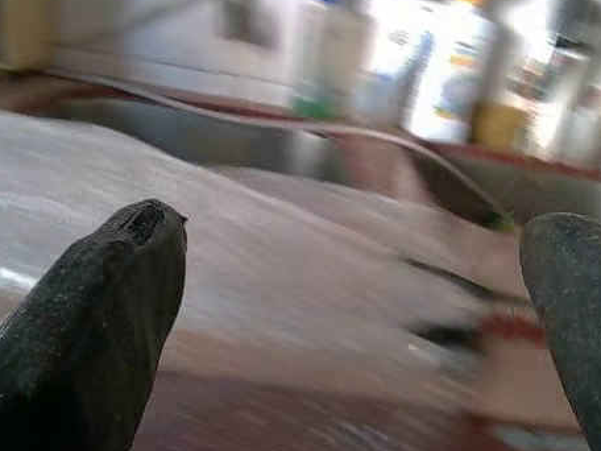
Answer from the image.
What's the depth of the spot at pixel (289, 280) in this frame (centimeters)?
33.3
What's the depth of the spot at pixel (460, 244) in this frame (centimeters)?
43.6
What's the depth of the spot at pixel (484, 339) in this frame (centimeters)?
33.9
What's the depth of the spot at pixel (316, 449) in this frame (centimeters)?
37.8
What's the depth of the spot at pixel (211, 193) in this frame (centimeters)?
38.3
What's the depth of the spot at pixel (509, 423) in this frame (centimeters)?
37.7
